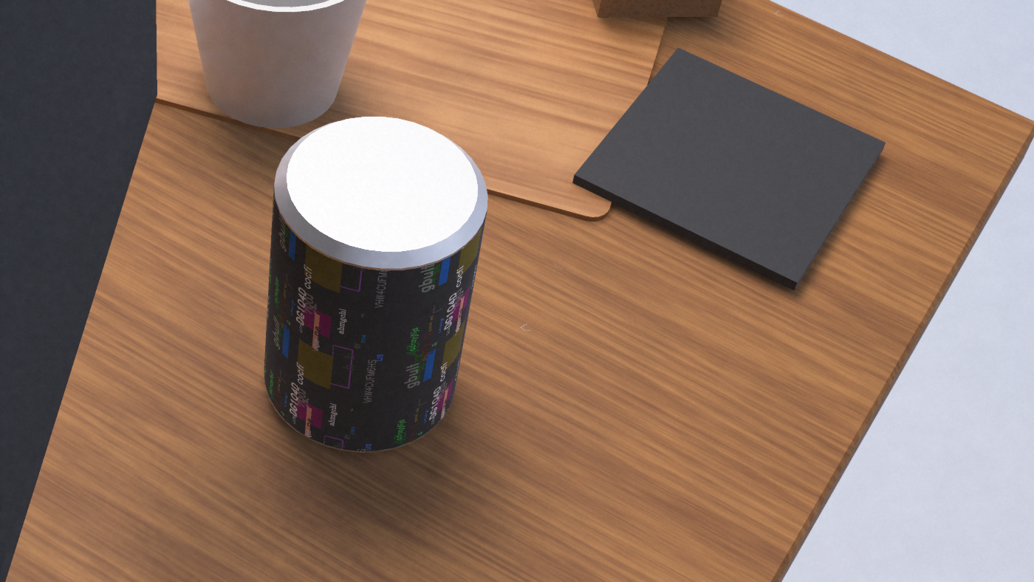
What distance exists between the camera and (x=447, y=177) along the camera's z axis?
0.621 m

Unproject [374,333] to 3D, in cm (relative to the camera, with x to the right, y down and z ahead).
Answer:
(-4.9, 1.5, 61.8)

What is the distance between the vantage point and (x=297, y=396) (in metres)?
0.656

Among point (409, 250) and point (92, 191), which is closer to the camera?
point (92, 191)

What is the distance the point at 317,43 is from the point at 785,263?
0.716 ft

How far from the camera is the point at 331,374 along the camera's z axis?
0.637 meters

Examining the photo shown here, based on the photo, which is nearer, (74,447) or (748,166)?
(74,447)

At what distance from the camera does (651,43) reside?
856mm

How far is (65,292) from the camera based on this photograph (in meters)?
0.512

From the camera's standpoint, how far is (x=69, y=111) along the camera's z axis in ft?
1.582

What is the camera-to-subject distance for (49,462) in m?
0.651

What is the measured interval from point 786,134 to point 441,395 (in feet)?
0.788

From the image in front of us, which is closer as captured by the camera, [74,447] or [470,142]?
[74,447]

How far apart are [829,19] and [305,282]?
187.9 cm

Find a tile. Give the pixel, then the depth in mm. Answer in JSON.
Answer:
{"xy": [732, 167], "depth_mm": 797}

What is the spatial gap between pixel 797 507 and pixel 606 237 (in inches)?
5.97

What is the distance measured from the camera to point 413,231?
601 mm

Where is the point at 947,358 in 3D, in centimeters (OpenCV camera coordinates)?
(48.3, 7.6, 200.2)
